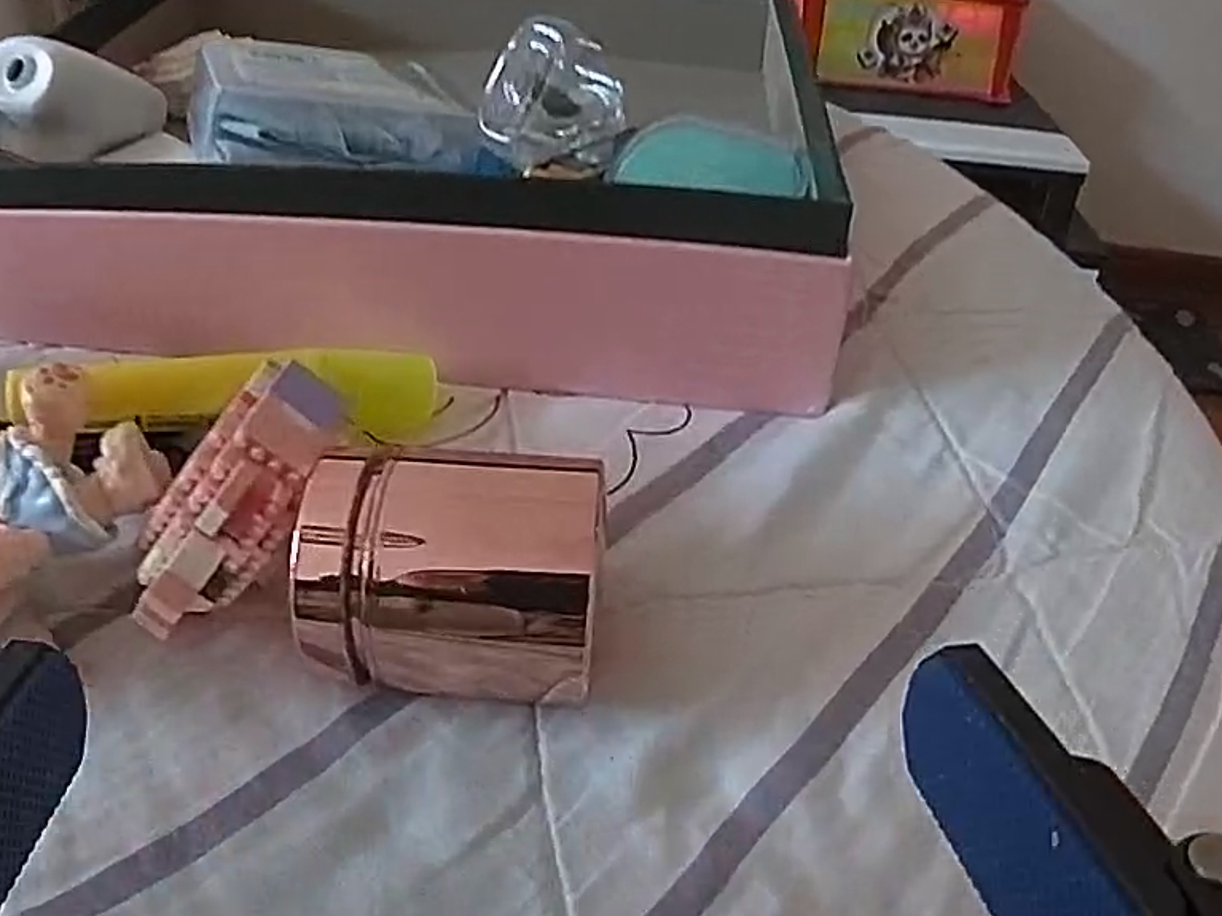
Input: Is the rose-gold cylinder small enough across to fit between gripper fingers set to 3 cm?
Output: no
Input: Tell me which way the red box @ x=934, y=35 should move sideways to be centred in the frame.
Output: left
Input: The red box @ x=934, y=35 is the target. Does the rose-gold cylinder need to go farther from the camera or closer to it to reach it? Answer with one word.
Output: farther
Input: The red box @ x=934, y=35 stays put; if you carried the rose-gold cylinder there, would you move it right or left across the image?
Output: right
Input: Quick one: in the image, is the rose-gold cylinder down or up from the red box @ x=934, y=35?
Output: down
